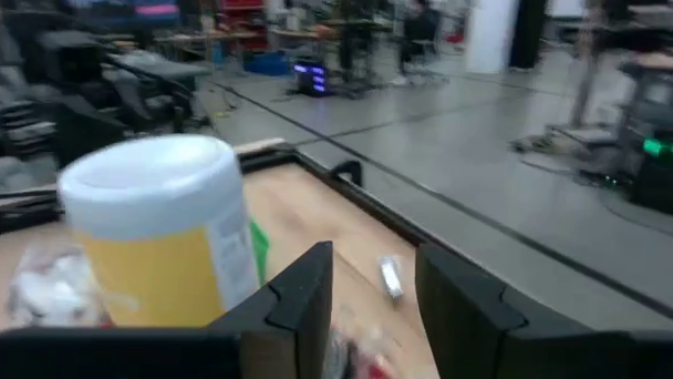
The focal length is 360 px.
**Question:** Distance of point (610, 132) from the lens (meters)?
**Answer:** 3.114

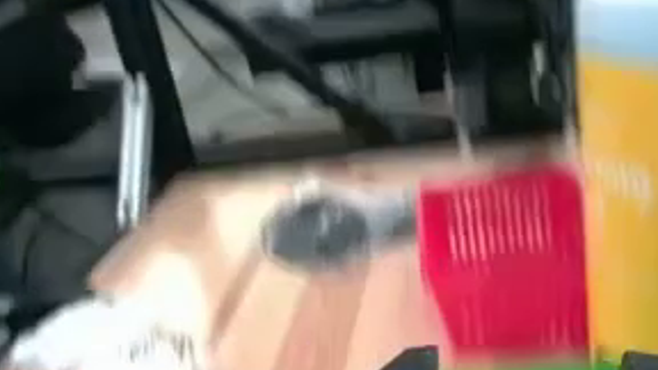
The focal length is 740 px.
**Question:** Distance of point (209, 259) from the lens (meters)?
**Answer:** 0.614

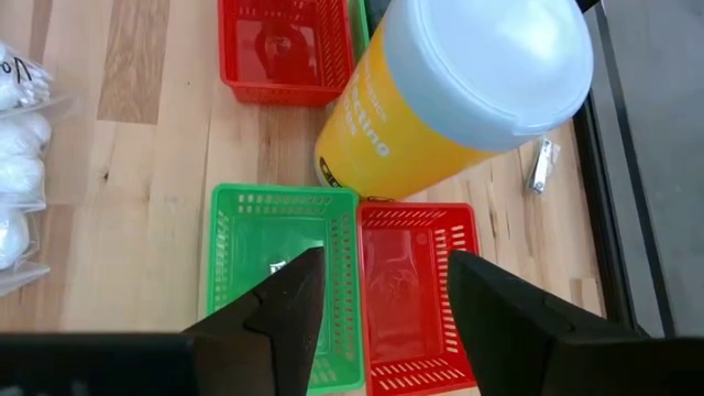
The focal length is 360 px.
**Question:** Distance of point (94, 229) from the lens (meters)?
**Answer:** 0.281

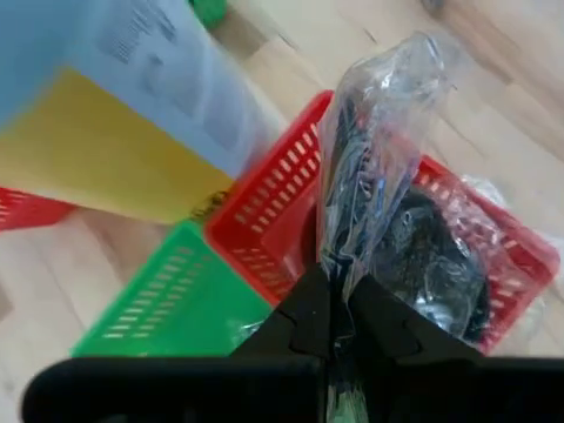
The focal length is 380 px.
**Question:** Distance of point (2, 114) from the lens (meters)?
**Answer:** 0.099

